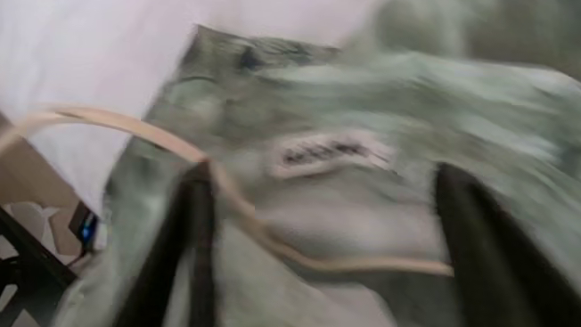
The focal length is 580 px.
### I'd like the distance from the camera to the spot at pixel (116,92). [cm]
40.4

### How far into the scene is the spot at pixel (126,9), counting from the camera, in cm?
39.3

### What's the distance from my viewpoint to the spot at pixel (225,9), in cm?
35.3

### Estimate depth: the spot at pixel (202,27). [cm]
32.9

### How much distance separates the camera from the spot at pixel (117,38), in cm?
40.0

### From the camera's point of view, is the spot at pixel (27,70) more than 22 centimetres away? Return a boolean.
true

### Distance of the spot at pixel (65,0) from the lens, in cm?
42.6

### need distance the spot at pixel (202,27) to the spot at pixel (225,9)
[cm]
3.1

